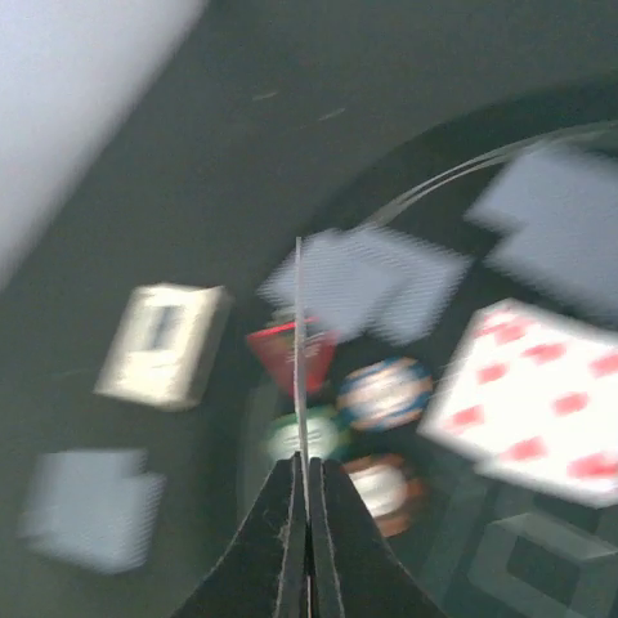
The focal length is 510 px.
In a horizontally mirrored copy of this shot, the blue-white chip seen at (x=383, y=395) sits on which side of the small red triangle seen at (x=271, y=344), left or right? left
From the camera's perspective, is 'to the right of the small red triangle seen at (x=271, y=344)' a wrong description of where the blue-white chip seen at (x=383, y=395) is? no
